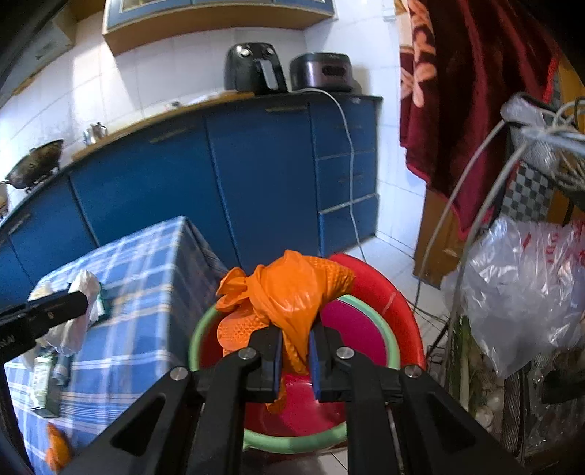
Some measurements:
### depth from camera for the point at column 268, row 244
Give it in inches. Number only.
35.7

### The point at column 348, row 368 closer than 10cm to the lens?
yes

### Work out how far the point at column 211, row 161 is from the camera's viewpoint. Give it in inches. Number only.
24.9

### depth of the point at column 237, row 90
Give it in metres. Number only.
0.691

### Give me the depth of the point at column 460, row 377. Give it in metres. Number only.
0.305

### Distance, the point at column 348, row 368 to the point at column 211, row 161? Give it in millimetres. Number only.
710

